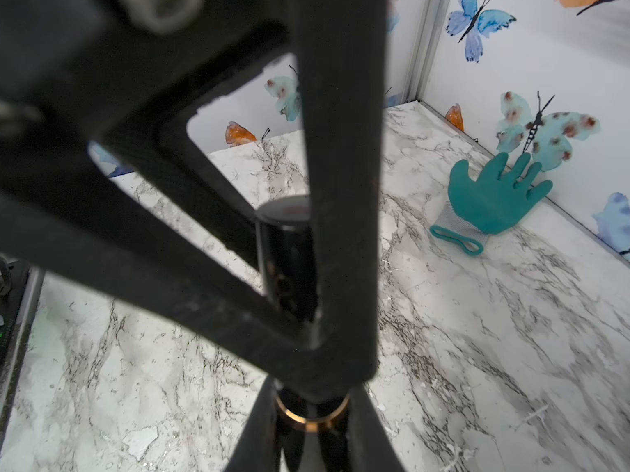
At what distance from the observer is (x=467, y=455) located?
24.2cm

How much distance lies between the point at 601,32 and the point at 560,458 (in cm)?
45.1

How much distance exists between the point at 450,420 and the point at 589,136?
405 millimetres

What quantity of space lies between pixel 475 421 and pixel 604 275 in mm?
258

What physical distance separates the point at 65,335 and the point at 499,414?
1.492 ft

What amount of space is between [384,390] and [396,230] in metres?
0.20

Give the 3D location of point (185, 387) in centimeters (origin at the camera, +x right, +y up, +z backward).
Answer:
(-13.0, -14.1, -27.0)

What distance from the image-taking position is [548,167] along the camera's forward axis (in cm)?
45.1

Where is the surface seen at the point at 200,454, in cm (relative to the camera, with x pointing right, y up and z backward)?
(-10.1, -18.0, -23.9)

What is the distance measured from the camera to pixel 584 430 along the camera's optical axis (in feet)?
0.84

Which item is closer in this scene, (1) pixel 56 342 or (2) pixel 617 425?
(2) pixel 617 425

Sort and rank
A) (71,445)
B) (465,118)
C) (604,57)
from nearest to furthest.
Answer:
1. (71,445)
2. (604,57)
3. (465,118)

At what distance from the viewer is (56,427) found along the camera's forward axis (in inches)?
9.78

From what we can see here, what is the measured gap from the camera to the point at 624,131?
1.183 ft

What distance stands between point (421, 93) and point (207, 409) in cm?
68.5

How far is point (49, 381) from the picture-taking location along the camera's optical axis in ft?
0.89

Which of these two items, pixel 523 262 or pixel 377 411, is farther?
pixel 523 262

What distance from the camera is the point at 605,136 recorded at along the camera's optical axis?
0.38m

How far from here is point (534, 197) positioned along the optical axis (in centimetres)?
41.6

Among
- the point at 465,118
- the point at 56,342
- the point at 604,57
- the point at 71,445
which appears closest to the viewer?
the point at 71,445

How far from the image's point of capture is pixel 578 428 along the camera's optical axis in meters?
0.26

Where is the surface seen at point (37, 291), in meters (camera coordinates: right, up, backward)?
(-0.351, -0.066, -0.334)

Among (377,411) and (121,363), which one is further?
(121,363)
